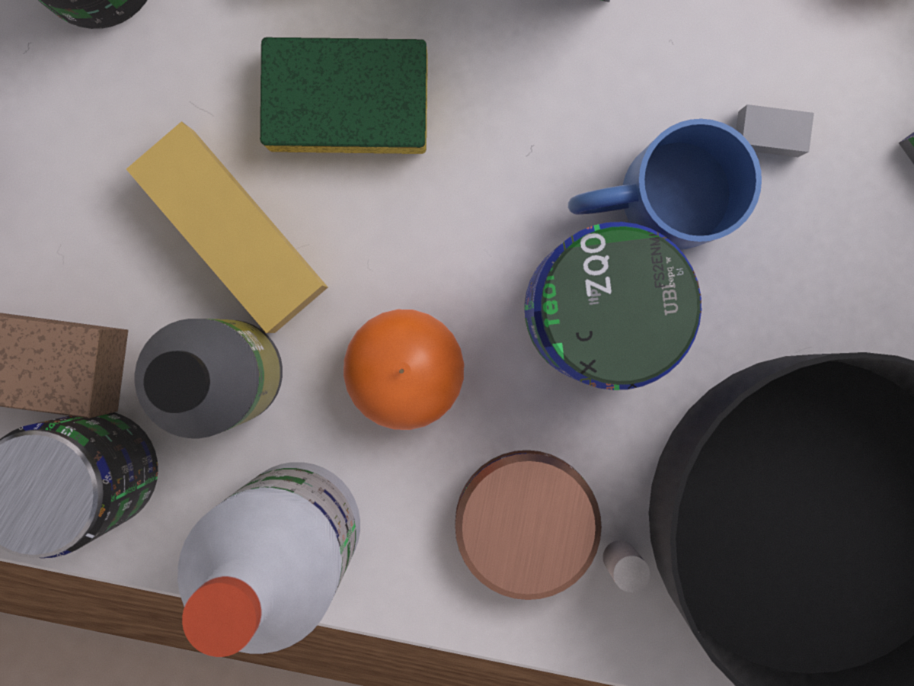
Question: Would you say the mug located at (685, 184) sits under 60 centimetres away from the camera? Yes or no?
Answer: no

Question: What's the camera-distance offset of the block located at (776, 129) beyond the jar located at (71, 482)?
Answer: The block located at (776, 129) is 11.9 centimetres farther back.

Question: Straight-line distance, pixel (452, 193) to the block located at (776, 129)?
Answer: approx 19.3 centimetres

Question: what depth is the sponge located at (343, 95) at
Answer: Somewhere near 88.1 centimetres.

Question: Give an estimate of the distance between the mug located at (685, 184) and the sponge located at (343, 95).
Answer: Just about 21.0 centimetres.

Question: Straight-line distance, pixel (584, 358) to the jar located at (71, 482)?
Answer: Around 26.7 centimetres, point to point.

Question: Could you figure out which of pixel (567, 386) and pixel (584, 358) is farther away?
Answer: Pixel (567, 386).

